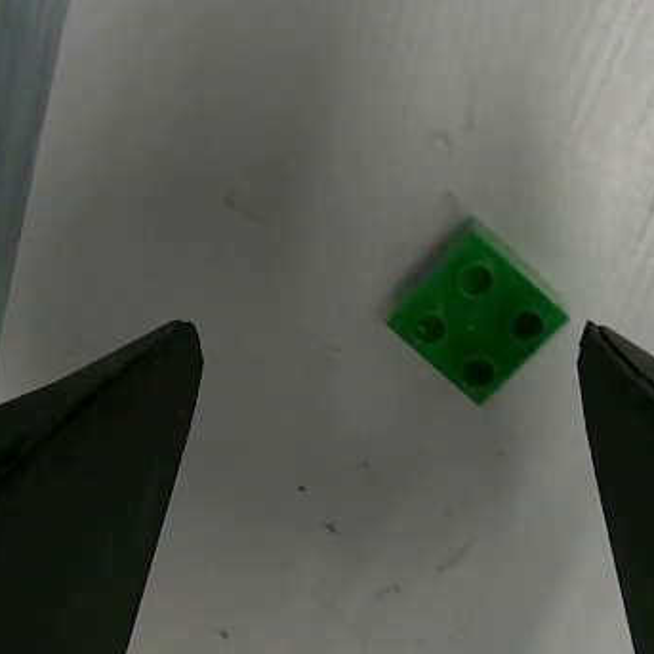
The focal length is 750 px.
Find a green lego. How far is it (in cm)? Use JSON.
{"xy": [483, 313], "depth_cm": 17.7}
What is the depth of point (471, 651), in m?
0.22
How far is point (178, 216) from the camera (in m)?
0.20
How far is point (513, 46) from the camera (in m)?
0.18
